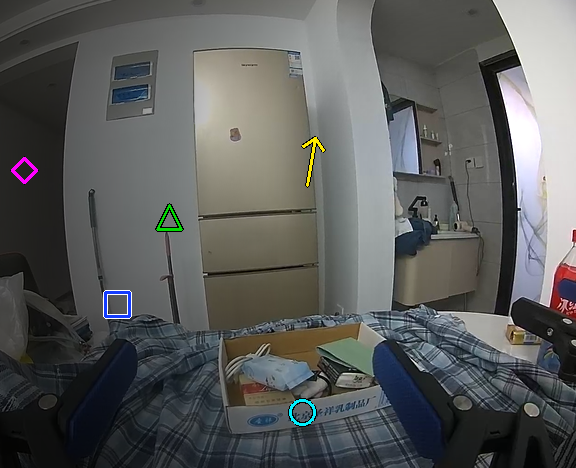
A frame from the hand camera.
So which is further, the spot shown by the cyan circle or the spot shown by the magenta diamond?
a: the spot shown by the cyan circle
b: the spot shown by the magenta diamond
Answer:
b
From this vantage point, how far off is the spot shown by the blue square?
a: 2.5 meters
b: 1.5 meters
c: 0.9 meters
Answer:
b
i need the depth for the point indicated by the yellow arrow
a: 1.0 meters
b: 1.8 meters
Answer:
b
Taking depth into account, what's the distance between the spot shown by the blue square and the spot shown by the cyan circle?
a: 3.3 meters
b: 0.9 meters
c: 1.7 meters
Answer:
c
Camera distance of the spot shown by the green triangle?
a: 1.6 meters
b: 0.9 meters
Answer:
a
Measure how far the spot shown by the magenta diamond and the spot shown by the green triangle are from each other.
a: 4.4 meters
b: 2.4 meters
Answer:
b
